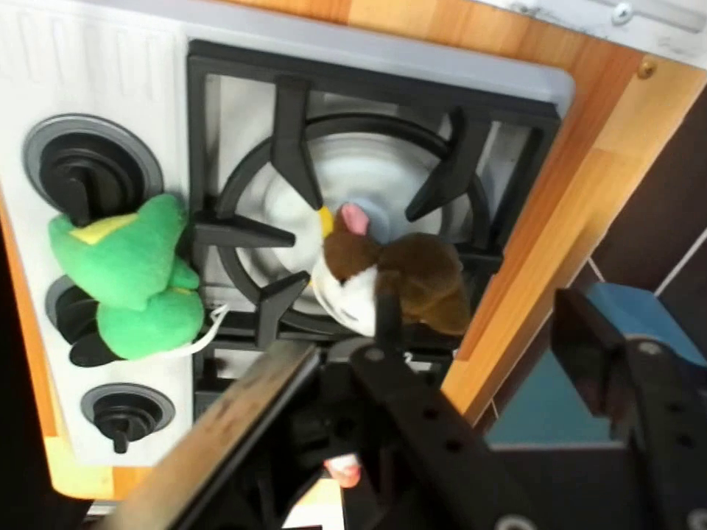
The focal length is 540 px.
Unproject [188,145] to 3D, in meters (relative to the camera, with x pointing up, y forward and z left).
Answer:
(0.044, 0.205, 0.060)

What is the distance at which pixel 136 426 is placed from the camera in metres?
0.303

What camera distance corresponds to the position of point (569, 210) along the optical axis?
0.848 feet

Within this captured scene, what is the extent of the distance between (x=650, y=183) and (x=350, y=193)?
0.144 metres

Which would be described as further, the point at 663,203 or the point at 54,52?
the point at 663,203

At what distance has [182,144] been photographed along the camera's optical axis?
0.696ft

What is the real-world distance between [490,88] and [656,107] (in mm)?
82

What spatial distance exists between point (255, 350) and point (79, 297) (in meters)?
0.080

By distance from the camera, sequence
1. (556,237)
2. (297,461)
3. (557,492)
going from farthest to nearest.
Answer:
(556,237)
(297,461)
(557,492)

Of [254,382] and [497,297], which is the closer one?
[254,382]

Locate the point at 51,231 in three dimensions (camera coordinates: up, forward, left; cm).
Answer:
(1.3, 21.7, 11.5)

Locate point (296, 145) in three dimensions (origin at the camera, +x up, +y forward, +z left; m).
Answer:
(0.042, 0.193, 0.020)

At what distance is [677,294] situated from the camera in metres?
0.220

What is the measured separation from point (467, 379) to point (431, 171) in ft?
0.575

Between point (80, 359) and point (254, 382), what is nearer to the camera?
point (254, 382)

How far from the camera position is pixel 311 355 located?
0.397 ft

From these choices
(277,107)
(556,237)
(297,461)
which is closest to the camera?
(297,461)

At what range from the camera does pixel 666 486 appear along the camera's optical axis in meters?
0.073

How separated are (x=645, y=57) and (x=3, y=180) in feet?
0.842

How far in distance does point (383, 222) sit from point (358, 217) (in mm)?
15

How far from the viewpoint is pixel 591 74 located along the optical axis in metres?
0.213

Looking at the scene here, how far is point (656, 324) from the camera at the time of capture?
211 mm

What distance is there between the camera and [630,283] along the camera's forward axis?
0.816 feet
